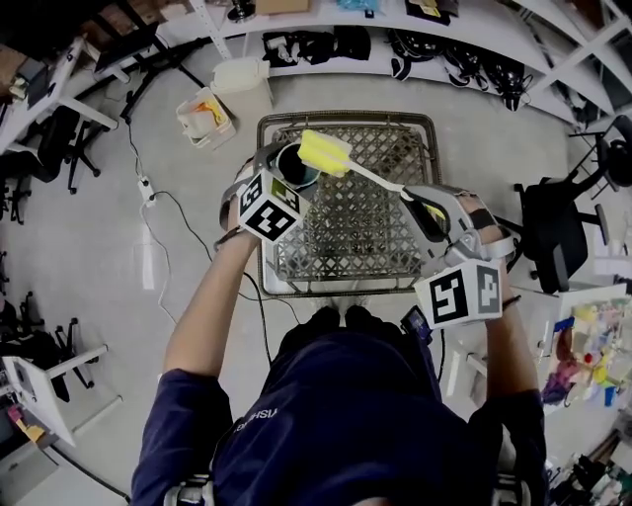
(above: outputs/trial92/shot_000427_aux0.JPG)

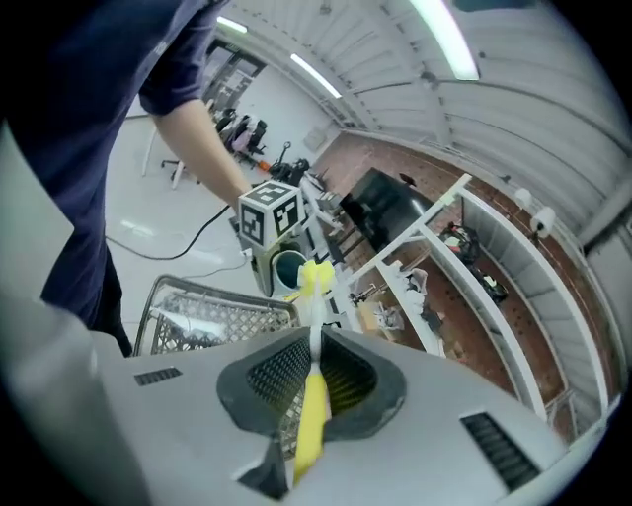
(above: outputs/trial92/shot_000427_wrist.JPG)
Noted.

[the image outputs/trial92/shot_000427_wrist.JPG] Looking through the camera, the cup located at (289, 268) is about 0.31 m away.
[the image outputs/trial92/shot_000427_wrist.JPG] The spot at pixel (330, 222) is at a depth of 2.12 m.
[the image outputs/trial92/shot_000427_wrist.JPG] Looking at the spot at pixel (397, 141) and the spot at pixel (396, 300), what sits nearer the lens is the spot at pixel (396, 300).
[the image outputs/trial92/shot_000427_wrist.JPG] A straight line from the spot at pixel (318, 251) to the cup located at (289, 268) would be 2.23 m long.
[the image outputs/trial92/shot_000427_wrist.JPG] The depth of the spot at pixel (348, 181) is 2.81 m.
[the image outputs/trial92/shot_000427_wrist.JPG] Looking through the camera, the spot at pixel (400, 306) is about 1.20 m away.
